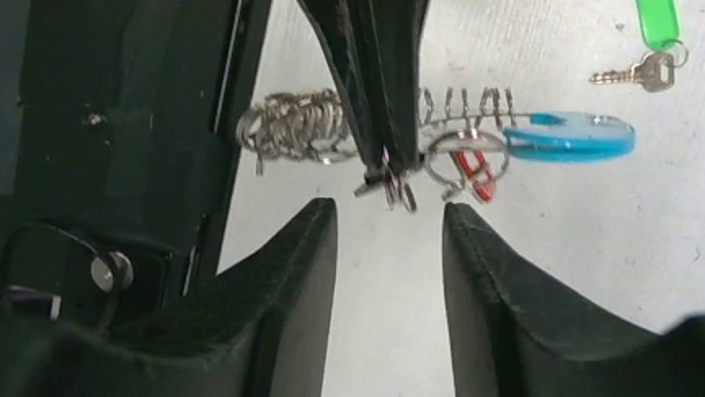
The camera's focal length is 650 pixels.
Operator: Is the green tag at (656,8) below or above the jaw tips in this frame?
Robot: above
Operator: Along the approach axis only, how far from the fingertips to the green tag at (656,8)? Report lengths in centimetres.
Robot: roughly 24.2 cm
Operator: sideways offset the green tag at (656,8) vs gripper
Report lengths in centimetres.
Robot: 16.5 cm to the right
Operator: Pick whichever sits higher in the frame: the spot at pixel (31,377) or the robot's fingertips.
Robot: the robot's fingertips
